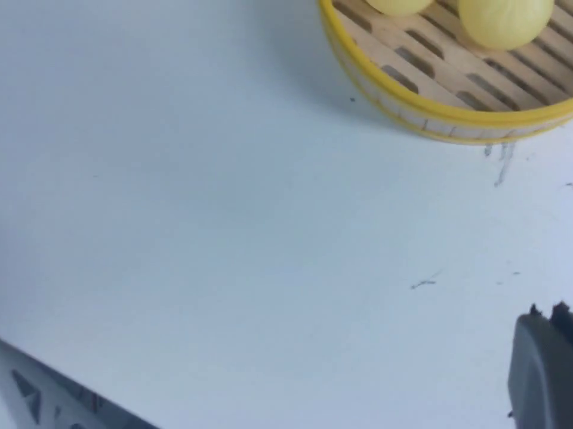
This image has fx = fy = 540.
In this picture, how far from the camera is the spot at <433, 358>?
Roughly 0.365 m.
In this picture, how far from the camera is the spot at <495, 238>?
Roughly 0.362 m.
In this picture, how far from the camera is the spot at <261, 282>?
Roughly 0.395 m.
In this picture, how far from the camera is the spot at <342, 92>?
Roughly 0.393 m.
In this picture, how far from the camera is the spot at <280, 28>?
Roughly 0.406 m.
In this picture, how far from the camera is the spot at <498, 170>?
Roughly 0.365 m.
